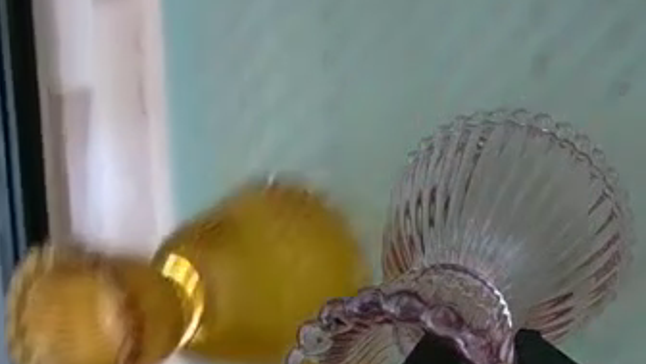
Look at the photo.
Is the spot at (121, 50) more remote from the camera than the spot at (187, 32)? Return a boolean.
true
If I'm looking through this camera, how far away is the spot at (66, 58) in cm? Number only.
52.0
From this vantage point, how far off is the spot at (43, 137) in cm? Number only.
52.8
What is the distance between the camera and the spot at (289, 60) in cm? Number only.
38.2
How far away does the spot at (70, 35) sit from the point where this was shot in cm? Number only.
52.3
